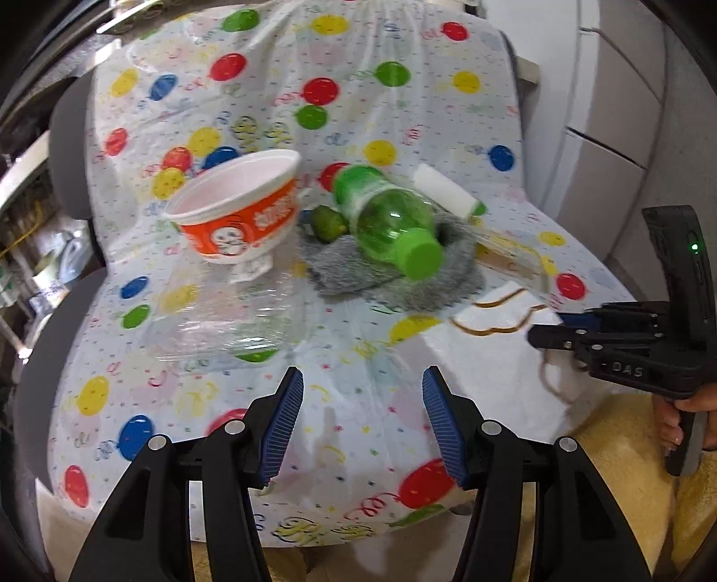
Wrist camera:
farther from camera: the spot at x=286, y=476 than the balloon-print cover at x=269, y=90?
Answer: no
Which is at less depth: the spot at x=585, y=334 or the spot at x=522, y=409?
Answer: The spot at x=585, y=334, it seems.
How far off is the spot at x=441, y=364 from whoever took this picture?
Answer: Maybe 18.5cm.
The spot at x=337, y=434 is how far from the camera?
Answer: About 15.5cm from the camera.
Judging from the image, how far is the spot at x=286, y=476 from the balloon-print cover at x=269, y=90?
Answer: About 39.0cm, straight-line.
